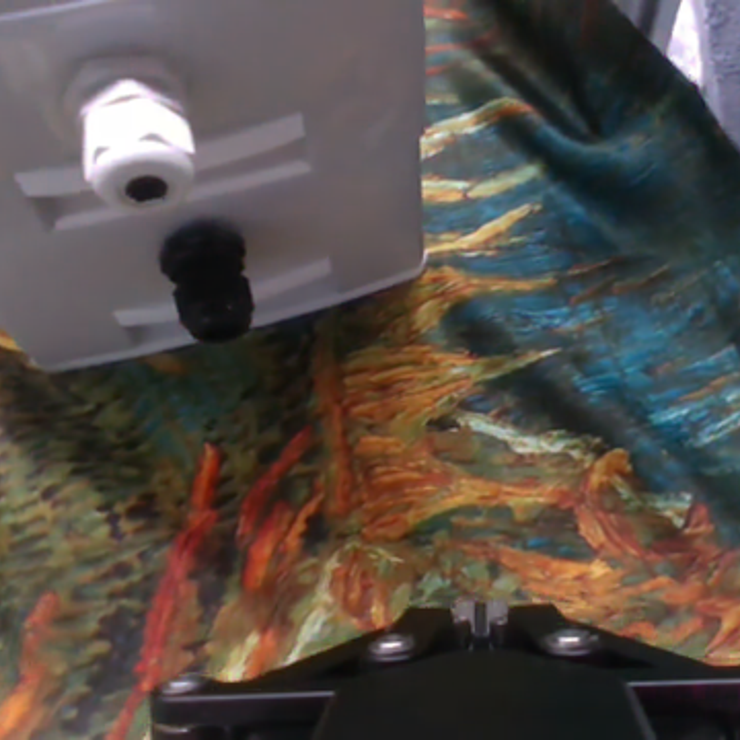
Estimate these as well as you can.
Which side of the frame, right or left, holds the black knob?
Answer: left
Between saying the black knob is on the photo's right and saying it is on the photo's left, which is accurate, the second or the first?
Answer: the second
